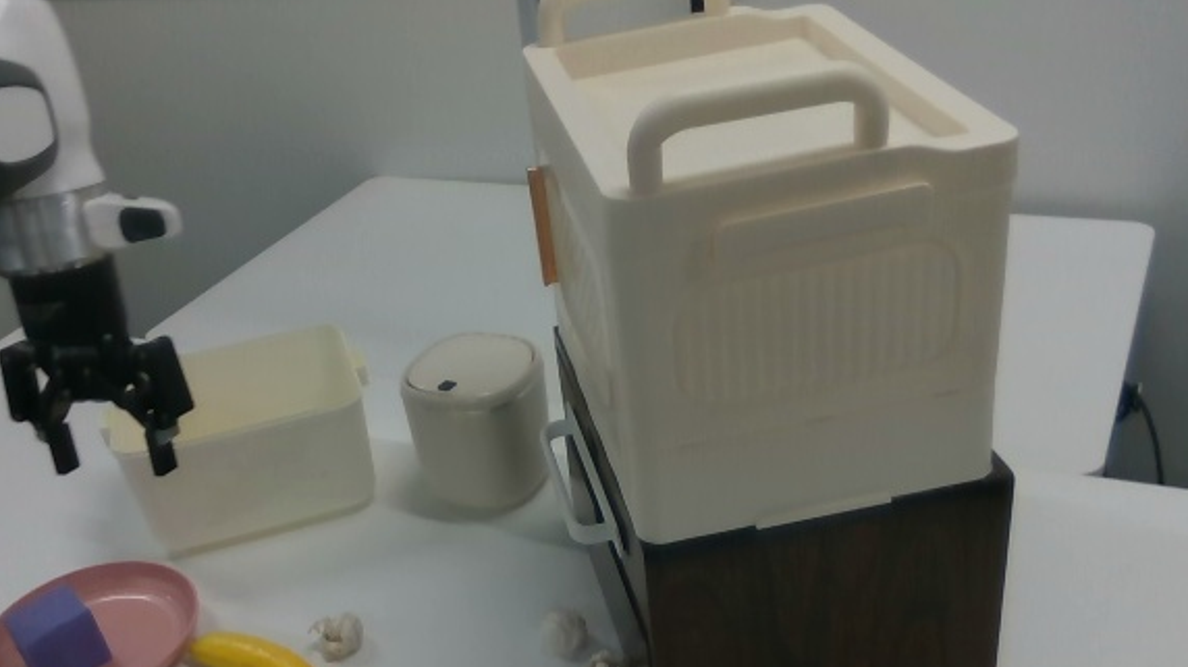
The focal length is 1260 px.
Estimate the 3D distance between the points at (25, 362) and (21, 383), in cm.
1.7
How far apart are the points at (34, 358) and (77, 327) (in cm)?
7.9
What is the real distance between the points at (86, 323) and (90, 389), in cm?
6.1
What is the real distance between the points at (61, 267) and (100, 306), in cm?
3.8
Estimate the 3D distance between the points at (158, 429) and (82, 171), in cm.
19.1
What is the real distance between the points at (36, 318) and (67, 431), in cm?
12.1
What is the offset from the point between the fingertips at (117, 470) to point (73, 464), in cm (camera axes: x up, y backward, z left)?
0.5, -1.8, 4.0
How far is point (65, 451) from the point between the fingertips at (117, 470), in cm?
4.7
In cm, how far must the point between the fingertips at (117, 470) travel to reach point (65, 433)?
5.3
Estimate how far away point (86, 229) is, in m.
0.884
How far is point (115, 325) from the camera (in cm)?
92.1
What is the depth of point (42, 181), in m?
0.858
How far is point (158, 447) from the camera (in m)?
0.948
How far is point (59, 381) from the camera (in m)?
0.938
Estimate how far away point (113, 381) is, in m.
0.932
